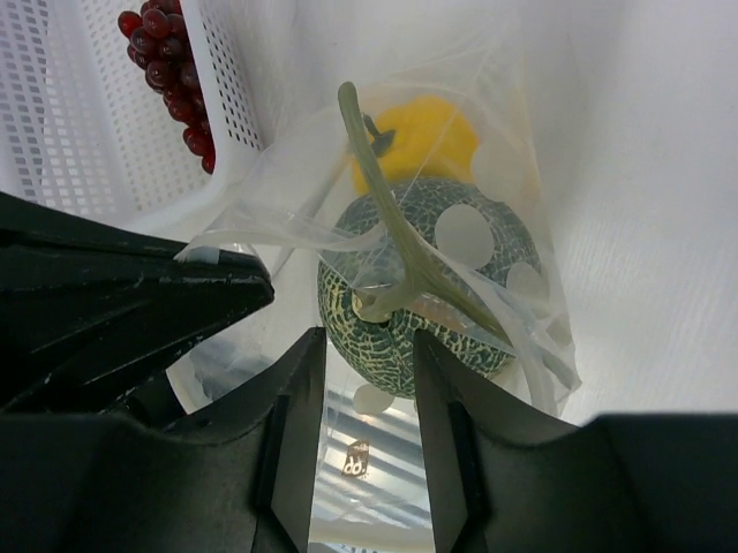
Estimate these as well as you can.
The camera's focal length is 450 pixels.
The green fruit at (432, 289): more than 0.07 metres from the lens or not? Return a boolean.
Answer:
True
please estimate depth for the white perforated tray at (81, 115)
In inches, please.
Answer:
Around 18.5 inches.
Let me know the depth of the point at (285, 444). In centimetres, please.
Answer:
Approximately 8.2 centimetres.
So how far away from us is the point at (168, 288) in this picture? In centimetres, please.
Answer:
It's roughly 12.7 centimetres from the lens.
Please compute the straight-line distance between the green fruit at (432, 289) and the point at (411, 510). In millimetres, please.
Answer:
About 332 millimetres, straight-line.
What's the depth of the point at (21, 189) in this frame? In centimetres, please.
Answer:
I'd estimate 41.8 centimetres.
